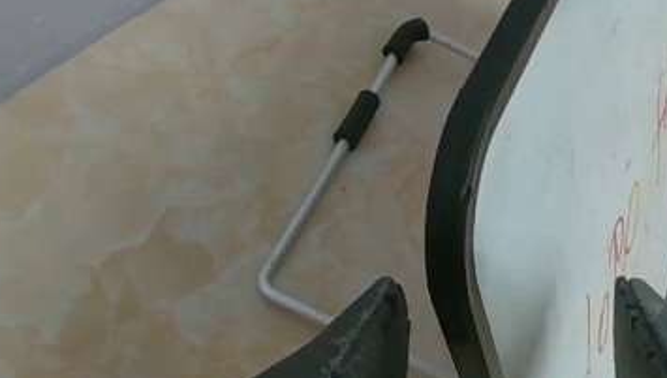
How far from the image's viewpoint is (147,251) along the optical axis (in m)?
0.294

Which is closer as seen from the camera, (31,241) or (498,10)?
(31,241)

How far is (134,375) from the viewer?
0.272 meters

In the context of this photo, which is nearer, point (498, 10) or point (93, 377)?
point (93, 377)

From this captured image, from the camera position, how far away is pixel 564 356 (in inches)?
6.44

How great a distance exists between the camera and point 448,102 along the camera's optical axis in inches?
14.43

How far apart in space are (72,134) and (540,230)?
0.215m

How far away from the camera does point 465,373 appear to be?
12.3 centimetres

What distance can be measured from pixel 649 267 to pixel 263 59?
0.181 m

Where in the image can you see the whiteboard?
(639,100)

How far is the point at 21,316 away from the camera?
0.273m

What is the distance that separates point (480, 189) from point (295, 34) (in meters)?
0.264

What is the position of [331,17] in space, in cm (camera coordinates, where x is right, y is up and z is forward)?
(0.1, 7.7, 37.3)

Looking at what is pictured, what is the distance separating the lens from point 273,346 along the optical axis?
28.8 centimetres

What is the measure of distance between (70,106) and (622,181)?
20.5cm

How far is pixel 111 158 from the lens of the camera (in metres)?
0.309

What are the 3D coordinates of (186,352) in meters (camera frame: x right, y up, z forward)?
(-0.046, -0.053, 0.280)

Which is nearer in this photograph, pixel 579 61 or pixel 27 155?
pixel 579 61
